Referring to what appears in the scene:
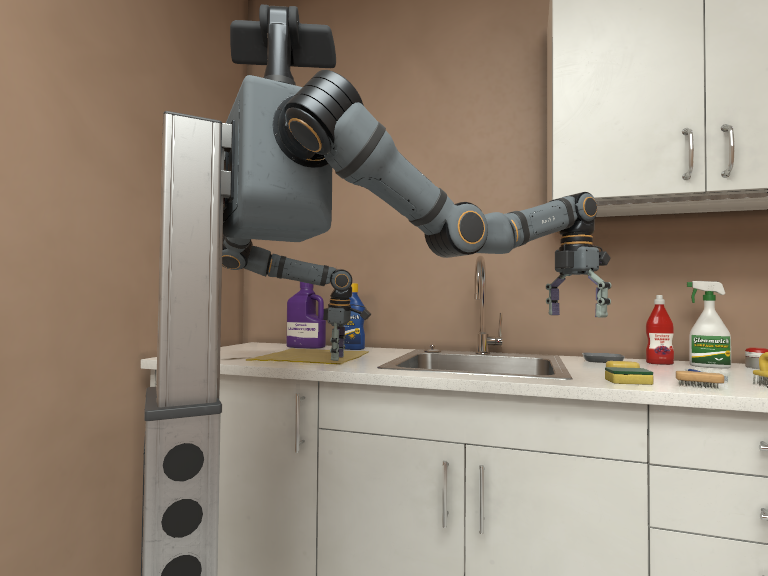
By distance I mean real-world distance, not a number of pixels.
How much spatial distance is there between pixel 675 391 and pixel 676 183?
1.998 feet

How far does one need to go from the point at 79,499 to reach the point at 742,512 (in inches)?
68.01

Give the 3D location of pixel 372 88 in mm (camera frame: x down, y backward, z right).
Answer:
(-854, -1901, -49)

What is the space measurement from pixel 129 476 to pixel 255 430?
499 millimetres

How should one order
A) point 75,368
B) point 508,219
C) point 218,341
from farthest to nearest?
1. point 75,368
2. point 508,219
3. point 218,341

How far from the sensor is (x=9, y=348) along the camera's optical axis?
3.713 feet

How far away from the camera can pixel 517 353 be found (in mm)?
1694

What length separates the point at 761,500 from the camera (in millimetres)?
976

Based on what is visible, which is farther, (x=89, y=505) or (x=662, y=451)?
(x=89, y=505)

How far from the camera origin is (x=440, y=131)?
1.807 meters

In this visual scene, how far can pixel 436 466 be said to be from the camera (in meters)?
1.194

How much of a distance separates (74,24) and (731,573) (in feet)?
7.236

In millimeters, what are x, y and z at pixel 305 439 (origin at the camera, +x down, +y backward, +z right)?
(448, -1314, -232)

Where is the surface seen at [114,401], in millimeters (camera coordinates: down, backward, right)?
(363, -1421, -862)

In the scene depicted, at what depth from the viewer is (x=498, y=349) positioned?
171.6cm

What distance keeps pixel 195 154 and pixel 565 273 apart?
0.752m

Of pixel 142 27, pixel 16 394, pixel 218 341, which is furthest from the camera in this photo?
pixel 142 27

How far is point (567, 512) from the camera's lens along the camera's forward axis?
3.587 feet

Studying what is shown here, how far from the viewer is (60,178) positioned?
1256 millimetres

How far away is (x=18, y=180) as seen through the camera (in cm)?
115.2

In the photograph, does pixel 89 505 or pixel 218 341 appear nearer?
pixel 218 341

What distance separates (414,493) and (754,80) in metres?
1.455

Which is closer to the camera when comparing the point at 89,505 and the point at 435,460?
the point at 435,460
